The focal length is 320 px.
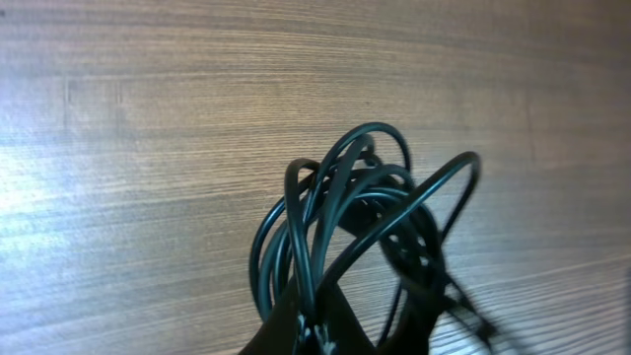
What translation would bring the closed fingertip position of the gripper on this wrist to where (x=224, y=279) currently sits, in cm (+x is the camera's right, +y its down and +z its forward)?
(-7.5, 4.9, 16.7)

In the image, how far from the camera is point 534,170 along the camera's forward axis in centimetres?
38.0

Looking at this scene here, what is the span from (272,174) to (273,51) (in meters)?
0.118

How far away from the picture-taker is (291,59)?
30.8 cm

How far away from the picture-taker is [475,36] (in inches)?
15.05

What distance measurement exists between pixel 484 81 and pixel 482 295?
24.3cm

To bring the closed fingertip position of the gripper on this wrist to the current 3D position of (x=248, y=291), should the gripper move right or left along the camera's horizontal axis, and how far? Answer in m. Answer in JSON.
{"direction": "left", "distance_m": 0.055}

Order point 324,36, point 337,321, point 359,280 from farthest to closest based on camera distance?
point 324,36 → point 359,280 → point 337,321

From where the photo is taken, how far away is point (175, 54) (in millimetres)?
276

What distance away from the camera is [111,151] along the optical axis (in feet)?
0.825

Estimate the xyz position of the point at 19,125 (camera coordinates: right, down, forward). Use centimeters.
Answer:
(-22.1, -3.9, 23.6)

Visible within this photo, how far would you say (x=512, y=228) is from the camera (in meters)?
0.358

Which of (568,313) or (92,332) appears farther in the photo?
(568,313)

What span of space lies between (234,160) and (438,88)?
0.236m

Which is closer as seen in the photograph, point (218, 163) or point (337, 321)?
point (337, 321)

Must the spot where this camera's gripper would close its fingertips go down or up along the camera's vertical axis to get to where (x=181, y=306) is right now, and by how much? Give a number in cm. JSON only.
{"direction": "down", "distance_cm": 6.7}

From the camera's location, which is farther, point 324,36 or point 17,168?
point 324,36

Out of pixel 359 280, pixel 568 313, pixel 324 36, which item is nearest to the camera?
pixel 359 280

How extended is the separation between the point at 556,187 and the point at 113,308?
477 mm

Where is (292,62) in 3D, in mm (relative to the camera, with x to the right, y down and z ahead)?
(-23, -111, 307)

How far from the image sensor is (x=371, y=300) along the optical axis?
0.298 metres

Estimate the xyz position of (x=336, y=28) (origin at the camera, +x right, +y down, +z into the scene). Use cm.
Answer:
(2.1, -15.4, 32.7)

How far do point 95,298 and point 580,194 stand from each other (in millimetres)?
526

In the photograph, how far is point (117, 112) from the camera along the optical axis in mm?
256

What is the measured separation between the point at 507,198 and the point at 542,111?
0.131 metres

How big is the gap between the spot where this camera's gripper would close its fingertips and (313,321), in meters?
0.020

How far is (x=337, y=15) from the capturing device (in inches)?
12.96
